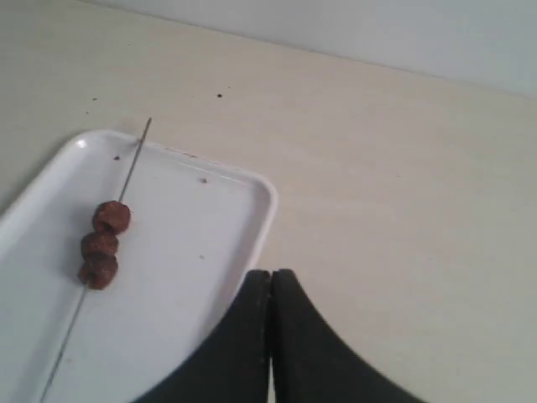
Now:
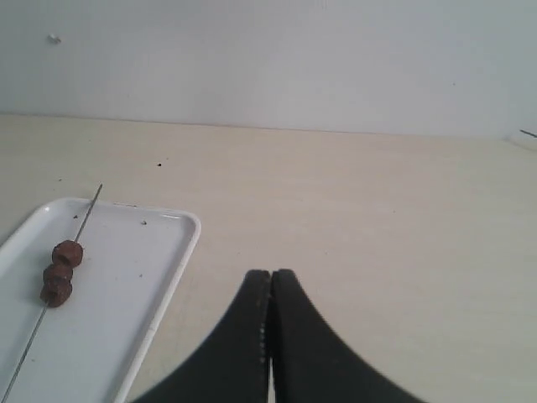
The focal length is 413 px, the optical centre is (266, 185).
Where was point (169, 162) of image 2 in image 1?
[231, 93]
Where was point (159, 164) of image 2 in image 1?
[219, 95]
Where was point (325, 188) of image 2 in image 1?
[427, 163]
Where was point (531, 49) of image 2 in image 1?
out of view
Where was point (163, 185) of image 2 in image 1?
[224, 128]
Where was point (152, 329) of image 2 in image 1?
hidden
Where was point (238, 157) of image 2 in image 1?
[317, 100]
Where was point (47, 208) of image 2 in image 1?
[82, 142]
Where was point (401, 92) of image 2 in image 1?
out of view
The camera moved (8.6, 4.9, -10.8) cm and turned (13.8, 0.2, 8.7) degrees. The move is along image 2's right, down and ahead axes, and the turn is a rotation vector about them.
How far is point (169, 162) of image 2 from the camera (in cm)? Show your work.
Match in image 1: (231, 93)
Lens distortion: small
With the camera's turn undone = (231, 93) rotated by (-13.8, -0.2, -8.7) degrees = (225, 200)
Shift in x = 225 − 169 = 56 px
Pixels from centre = 225 − 266 = -41 px
Depth = (focal length × move right − pixels from centre × move ahead) ÷ shift = (413 × 8.6 − (-41) × (-10.8)) ÷ 56 = (3551.8 − 442.8) ÷ 56 = 3109 ÷ 56 = 55.5 cm
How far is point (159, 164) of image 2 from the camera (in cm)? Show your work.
Match in image 1: (219, 95)
Lens distortion: small
With the camera's turn undone = (219, 95) rotated by (-13.8, -0.2, -8.7) degrees = (213, 204)
Shift in x = 213 − 159 = 54 px
Pixels from centre = 213 − 266 = -53 px
Depth = (focal length × move right − pixels from centre × move ahead) ÷ shift = (413 × 8.6 − (-53) × (-10.8)) ÷ 54 = (3551.8 − 572.4) ÷ 54 = 2979.4 ÷ 54 = 55.2 cm
